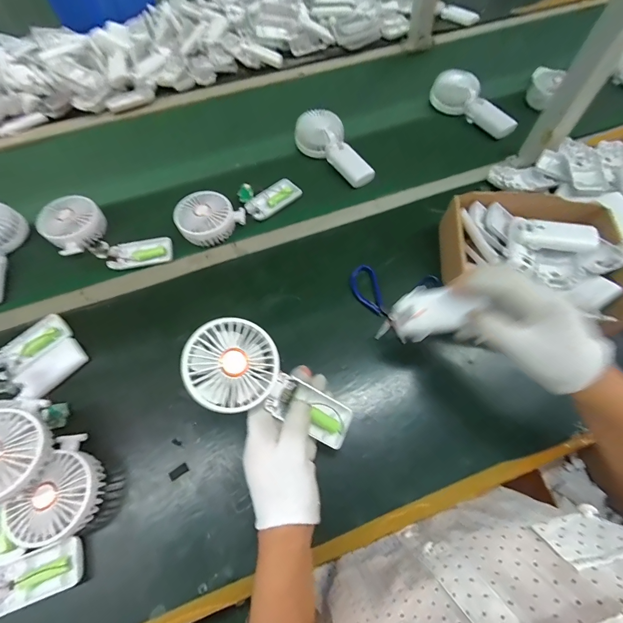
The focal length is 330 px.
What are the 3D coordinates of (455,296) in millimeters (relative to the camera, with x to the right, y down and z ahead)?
(148, -15, 337)

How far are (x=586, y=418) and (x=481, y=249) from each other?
244 millimetres

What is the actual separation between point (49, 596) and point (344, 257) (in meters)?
0.517

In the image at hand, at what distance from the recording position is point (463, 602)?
22.0 cm

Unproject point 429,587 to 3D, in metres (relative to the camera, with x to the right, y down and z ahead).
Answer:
(0.087, 0.203, 0.241)

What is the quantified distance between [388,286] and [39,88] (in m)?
0.800

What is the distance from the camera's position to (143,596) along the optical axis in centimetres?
33.9

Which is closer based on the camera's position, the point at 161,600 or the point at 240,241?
the point at 161,600

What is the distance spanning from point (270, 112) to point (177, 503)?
67.4 cm

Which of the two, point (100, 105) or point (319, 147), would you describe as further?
point (100, 105)

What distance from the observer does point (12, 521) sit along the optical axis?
34.1 centimetres

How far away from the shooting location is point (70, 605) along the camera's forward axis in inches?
13.00

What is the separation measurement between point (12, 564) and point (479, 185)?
2.620 feet

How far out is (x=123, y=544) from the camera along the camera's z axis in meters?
0.357

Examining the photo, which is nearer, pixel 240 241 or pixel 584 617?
pixel 584 617

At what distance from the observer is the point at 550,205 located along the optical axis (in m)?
0.458

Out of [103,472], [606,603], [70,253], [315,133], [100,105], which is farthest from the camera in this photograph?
[100,105]

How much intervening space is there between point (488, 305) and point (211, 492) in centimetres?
35.6

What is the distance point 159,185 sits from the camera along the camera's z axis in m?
0.646

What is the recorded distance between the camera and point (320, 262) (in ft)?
1.690

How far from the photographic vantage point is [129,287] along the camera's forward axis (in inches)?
18.60

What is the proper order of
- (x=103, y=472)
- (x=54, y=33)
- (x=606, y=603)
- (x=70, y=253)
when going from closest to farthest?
(x=606, y=603) → (x=103, y=472) → (x=70, y=253) → (x=54, y=33)

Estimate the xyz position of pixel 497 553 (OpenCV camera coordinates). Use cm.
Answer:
(13.8, 17.9, 24.3)
